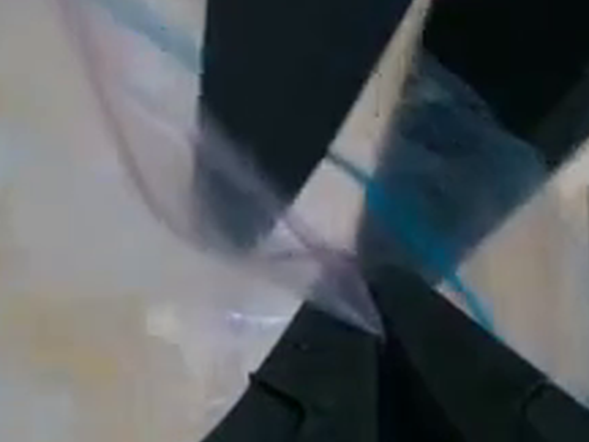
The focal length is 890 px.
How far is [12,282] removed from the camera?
0.26 m

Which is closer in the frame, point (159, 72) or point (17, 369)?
point (17, 369)

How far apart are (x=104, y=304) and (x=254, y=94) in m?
0.18

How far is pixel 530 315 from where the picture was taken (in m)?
0.40

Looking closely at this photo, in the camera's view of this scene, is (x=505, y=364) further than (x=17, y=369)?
No

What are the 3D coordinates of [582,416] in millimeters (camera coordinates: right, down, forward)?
(22, 15, 71)

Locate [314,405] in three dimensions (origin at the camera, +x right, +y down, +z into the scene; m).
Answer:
(0.002, 0.014, 0.071)

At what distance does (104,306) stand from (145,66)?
87 millimetres

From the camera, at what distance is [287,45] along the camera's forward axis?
0.10 m

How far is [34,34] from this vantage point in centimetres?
28.3

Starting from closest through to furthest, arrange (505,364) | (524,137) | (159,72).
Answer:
(505,364) → (524,137) → (159,72)

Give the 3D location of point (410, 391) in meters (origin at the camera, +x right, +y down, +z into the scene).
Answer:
(0.010, 0.015, 0.081)

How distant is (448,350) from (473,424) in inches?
0.51

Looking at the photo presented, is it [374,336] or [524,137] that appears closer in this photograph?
[374,336]

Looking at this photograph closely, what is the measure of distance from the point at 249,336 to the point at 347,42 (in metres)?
0.21

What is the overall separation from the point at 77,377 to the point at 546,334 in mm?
225

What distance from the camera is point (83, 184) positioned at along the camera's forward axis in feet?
0.91

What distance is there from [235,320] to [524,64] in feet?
0.60

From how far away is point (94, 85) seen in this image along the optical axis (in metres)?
0.29

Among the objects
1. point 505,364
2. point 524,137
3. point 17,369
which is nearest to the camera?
point 505,364

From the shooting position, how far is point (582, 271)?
43.2cm

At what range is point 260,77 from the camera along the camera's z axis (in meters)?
0.10

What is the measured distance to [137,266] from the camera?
282 millimetres
